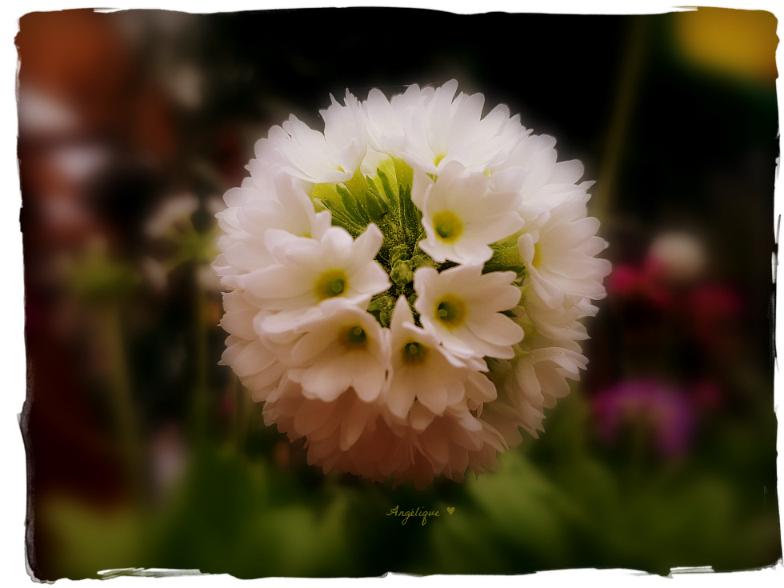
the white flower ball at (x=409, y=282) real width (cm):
7.2
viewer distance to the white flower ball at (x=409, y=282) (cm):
14.7
